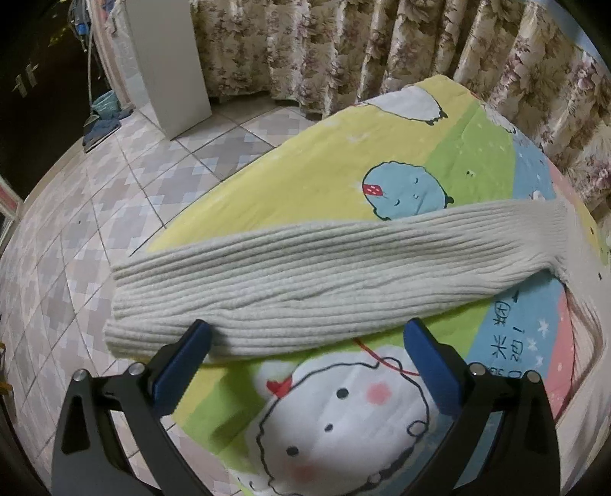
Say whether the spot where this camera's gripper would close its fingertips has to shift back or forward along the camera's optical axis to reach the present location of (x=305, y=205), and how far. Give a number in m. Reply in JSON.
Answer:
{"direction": "forward", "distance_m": 0.031}

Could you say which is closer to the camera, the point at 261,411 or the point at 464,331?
the point at 261,411

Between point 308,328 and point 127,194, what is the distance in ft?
3.99

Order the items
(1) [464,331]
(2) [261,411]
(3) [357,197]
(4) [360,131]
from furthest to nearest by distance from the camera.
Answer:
(4) [360,131], (3) [357,197], (1) [464,331], (2) [261,411]

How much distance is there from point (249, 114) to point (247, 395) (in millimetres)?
1374

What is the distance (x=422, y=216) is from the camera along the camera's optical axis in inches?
6.13

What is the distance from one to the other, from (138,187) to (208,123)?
0.54 metres

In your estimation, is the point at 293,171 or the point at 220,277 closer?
the point at 220,277

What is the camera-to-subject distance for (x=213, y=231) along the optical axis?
0.15 metres

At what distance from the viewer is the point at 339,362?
115 mm

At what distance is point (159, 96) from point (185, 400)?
129.7 cm

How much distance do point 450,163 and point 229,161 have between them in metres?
0.97

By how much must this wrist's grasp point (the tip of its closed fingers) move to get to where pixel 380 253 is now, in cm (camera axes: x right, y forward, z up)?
(4.3, 0.0, 3.3)

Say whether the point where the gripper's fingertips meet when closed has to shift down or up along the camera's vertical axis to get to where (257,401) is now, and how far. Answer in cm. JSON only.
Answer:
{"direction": "down", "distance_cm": 4.5}

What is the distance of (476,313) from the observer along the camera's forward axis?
0.13 m

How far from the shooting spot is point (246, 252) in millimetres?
127

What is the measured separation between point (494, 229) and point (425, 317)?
0.10 m

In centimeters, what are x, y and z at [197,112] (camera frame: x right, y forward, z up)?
(-61.1, 106.0, 77.8)

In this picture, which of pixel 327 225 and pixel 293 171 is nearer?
pixel 327 225

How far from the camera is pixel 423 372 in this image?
0.08 m

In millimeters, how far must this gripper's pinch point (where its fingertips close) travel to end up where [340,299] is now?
23

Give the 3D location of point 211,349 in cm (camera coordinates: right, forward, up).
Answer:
(-4.9, 10.8, -5.2)

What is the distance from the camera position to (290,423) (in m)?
0.10

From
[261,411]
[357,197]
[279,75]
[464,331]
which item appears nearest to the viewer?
[261,411]

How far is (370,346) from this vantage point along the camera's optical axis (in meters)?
0.12

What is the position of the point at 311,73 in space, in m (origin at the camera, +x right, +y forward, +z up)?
(0.028, 0.866, 0.820)

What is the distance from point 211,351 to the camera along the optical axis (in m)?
0.11
